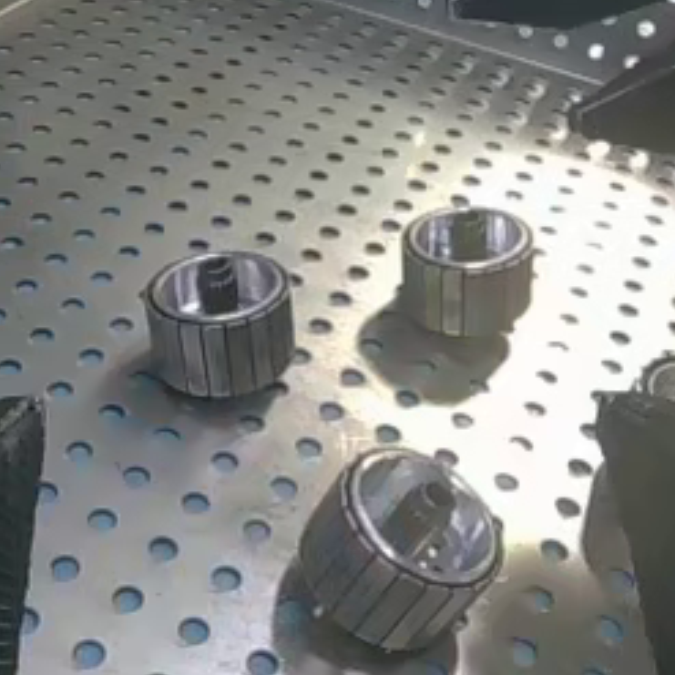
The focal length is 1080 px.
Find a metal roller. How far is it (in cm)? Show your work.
Position in the image: (400, 550)
Edge pixels: (333, 487), (461, 614)
Size in the image = √((461 − 333)² + (614 − 487)²) = 180 px
Real size ≈ 3.4 cm
Depth = focal length × real size / size in the image = 1080 × 3.4 / 180 = 20.4 cm
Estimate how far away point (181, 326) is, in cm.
25.3
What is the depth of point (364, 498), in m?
0.21
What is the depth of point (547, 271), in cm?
32.5
